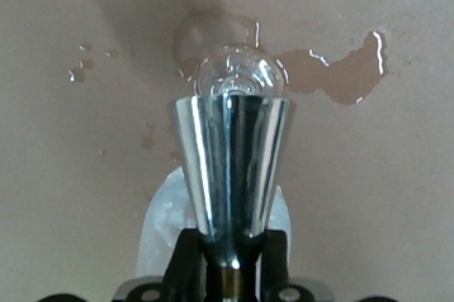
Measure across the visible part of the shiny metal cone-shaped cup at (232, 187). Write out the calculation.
Real size ≈ 5.4 cm
Opposite edges: (232, 94), (232, 268)
Size in pixels = 268 − 94 = 174 px
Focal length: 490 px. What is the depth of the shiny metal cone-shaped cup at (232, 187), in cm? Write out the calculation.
Distance = focal length × real size / size in pixels = 490 × 5.4 / 174 = 15.2 cm
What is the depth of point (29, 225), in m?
0.47
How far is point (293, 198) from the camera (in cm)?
43.6
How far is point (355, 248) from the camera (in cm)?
47.0
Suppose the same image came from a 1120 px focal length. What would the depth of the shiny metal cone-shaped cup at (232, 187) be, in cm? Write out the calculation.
Distance = focal length × real size / size in pixels = 1120 × 5.4 / 174 = 34.8 cm
